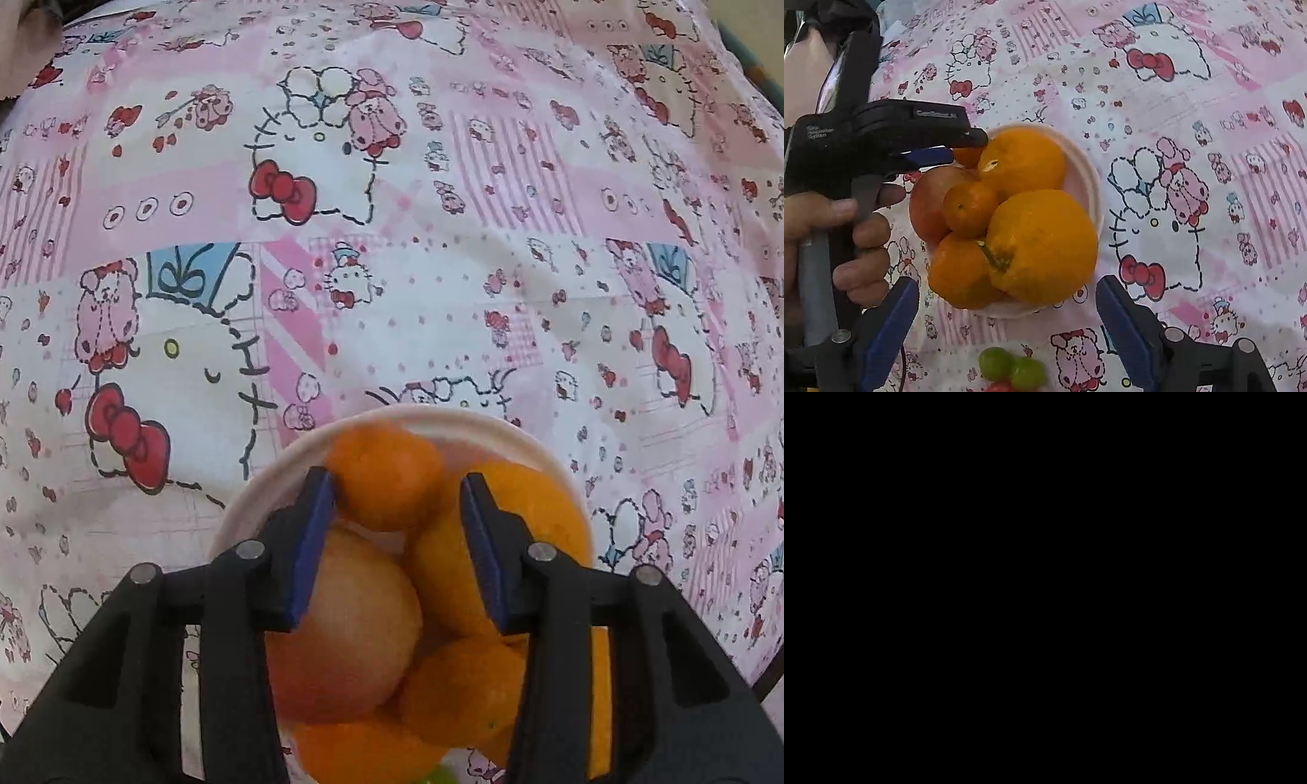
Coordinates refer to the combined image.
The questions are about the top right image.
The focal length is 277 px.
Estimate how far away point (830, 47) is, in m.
0.496
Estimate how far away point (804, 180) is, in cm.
12.6
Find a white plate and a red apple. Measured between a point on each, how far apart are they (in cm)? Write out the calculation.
White plate: at (1087, 183), depth: about 23.9 cm
Red apple: at (929, 201), depth: about 24.7 cm
Gap in the image plane: about 14.5 cm
Depth gap = 24.7 - 23.9 = 0.8 cm
Total distance = sqrt(gap in the image plane^2 + depth gap^2) = sqrt(14.5^2 + 0.8^2) = 14.5 cm
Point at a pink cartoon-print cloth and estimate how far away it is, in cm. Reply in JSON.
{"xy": [1220, 111], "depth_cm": 18.9}
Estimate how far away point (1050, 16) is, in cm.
33.1
